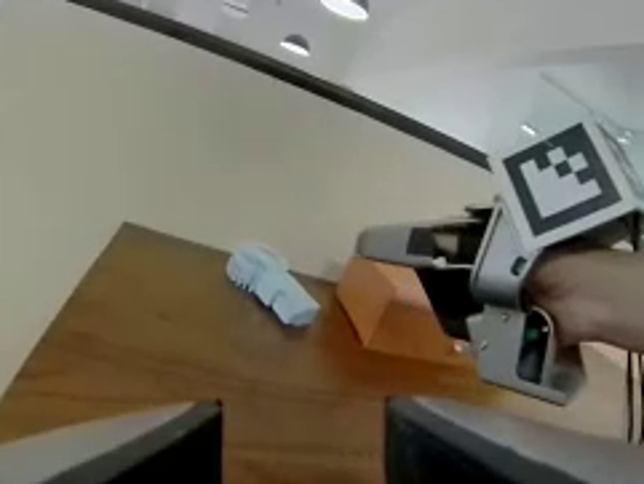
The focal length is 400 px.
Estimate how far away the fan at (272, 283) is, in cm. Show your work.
Real size ≈ 12.7 cm
Opposite edges: (232, 251), (315, 319)
Size in the image = √((315 - 232)² + (319 - 251)²) = 107 px
Depth = focal length · real size / size in the image = 400 · 12.7 / 107 = 47.5 cm
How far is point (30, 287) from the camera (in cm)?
51.7
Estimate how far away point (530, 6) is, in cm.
299.0
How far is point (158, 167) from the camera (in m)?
0.523
